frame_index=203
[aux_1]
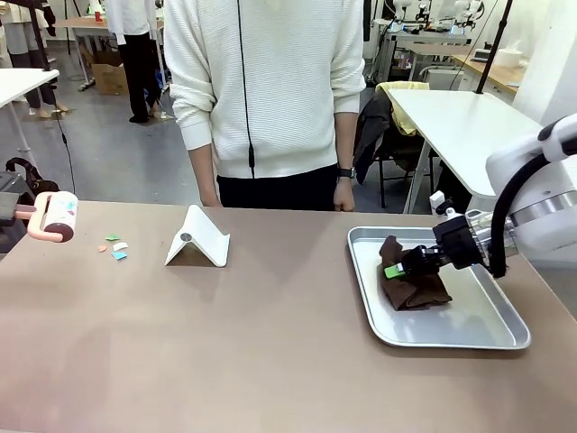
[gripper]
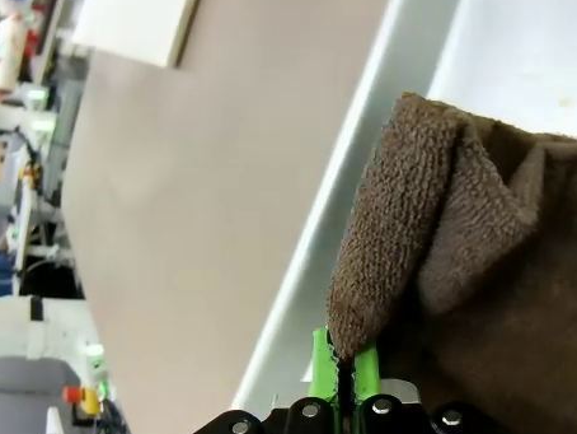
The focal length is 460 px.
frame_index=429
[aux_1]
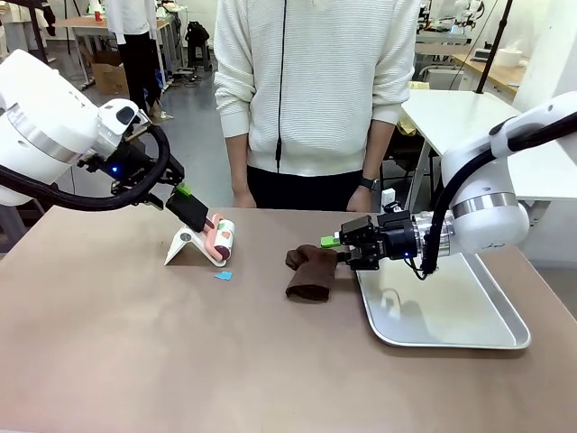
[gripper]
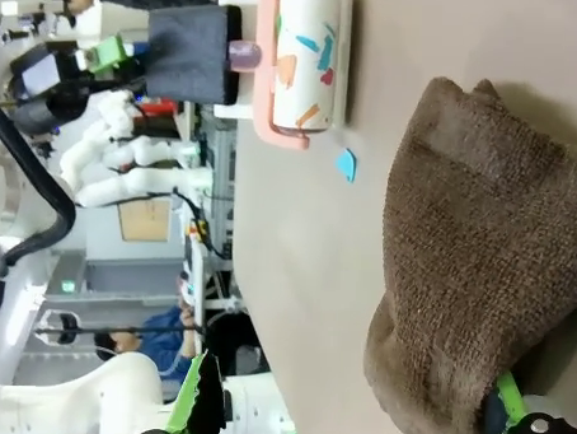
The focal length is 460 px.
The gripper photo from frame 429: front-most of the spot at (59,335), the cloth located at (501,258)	cloth located at (501,258)
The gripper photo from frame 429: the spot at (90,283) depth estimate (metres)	5.2
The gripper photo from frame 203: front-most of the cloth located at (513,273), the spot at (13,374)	cloth located at (513,273)
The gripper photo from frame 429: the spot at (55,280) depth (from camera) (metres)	5.0
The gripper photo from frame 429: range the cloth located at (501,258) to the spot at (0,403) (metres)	0.8
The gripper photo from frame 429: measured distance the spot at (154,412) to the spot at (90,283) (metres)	5.1
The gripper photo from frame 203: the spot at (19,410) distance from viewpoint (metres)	2.9
